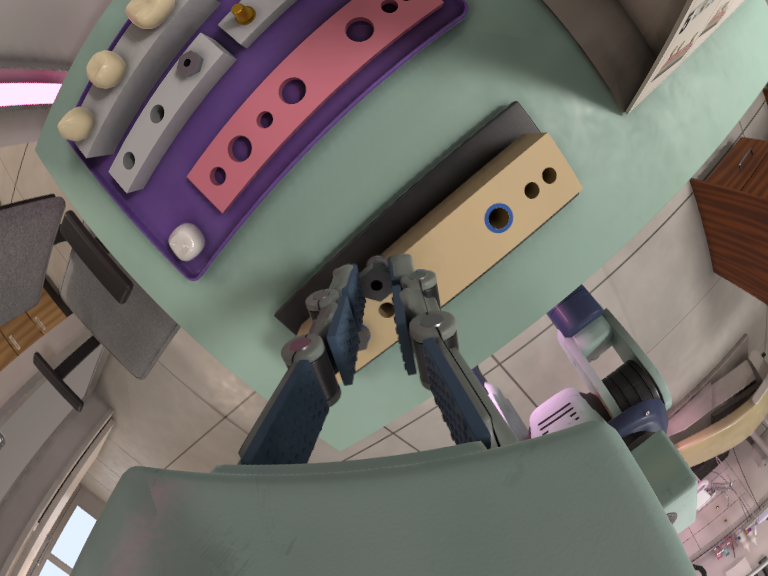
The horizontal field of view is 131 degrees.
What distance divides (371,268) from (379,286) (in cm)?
1.4

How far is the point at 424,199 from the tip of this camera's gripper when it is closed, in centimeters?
11.2

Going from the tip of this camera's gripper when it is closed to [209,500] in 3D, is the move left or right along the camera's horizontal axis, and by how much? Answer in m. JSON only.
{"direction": "left", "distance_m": 0.024}

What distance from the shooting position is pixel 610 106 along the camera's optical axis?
0.22m

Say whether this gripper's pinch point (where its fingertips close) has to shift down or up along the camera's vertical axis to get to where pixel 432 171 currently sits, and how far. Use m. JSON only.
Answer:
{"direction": "up", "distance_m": 0.092}

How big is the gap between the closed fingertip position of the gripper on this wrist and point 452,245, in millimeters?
77

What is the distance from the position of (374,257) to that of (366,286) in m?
0.03

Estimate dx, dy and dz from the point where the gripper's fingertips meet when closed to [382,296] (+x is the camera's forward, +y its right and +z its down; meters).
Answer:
(0.016, 0.003, 0.001)

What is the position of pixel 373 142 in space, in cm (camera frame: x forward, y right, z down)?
(24.6, -0.8, -11.4)

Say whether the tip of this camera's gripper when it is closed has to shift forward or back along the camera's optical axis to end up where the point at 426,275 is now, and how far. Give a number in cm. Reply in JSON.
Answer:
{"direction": "back", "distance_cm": 2.5}

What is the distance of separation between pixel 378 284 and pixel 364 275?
14 mm

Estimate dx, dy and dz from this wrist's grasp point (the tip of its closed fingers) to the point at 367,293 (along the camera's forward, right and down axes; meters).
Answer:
(0.015, -0.005, -0.001)

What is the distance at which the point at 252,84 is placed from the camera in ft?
0.72

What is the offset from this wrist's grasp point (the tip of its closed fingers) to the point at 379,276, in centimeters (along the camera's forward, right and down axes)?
(1.1, 0.2, -1.0)

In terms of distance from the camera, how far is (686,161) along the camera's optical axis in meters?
0.23

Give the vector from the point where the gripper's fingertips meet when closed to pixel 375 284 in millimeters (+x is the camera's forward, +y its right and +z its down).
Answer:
(22, -1, -6)

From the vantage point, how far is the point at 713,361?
4.690ft

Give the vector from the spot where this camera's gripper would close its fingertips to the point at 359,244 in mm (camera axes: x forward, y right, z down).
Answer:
(94, -15, -38)

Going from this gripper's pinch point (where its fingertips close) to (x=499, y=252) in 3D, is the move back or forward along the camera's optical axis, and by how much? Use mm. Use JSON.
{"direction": "forward", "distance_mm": 51}

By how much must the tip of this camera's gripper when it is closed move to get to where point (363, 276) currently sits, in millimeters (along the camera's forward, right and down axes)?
(11, -7, -10)
